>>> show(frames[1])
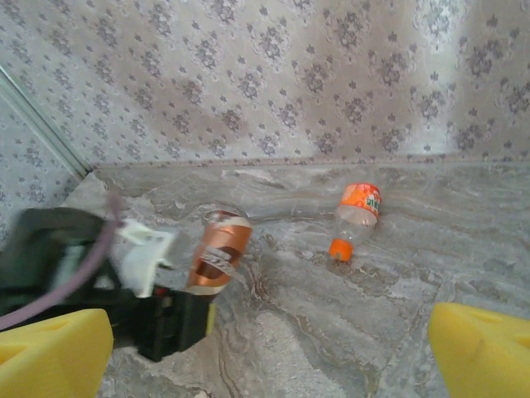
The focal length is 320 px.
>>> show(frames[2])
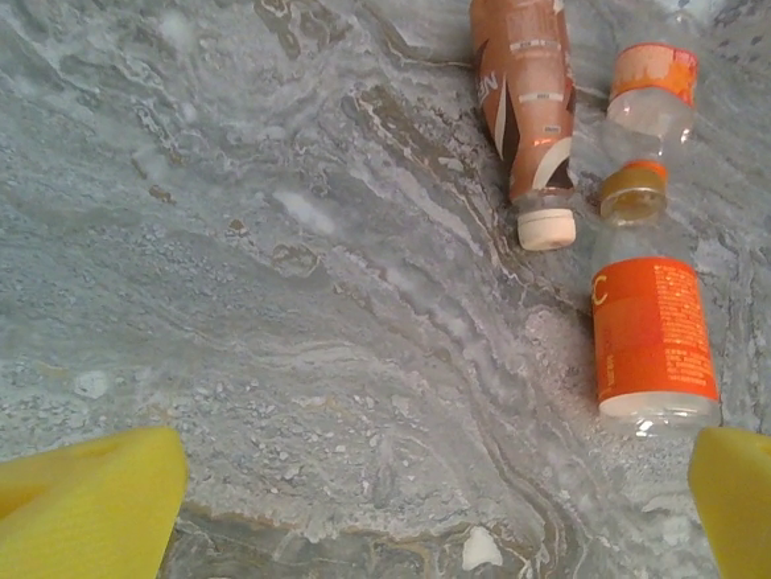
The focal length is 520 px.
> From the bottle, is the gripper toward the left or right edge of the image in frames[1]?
Left
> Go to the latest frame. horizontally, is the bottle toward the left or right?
Right
